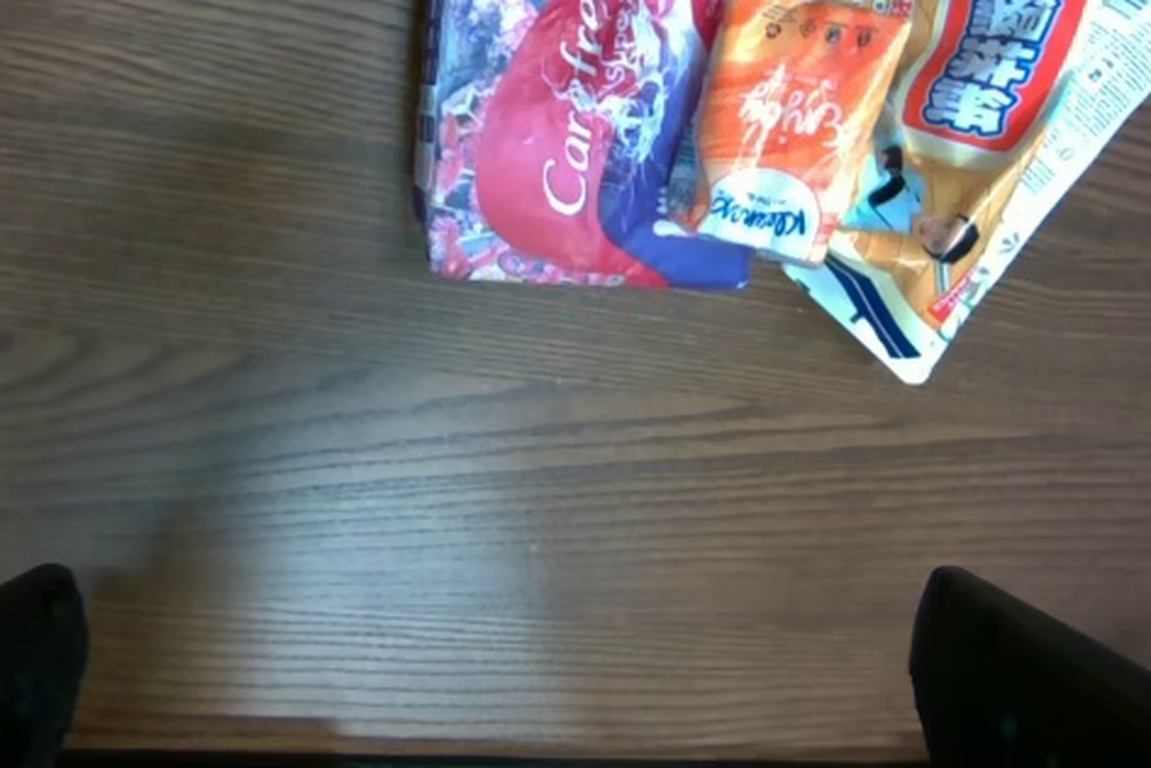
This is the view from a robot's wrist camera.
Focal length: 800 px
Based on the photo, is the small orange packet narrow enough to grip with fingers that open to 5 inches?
Yes.
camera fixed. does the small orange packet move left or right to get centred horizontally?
Left.
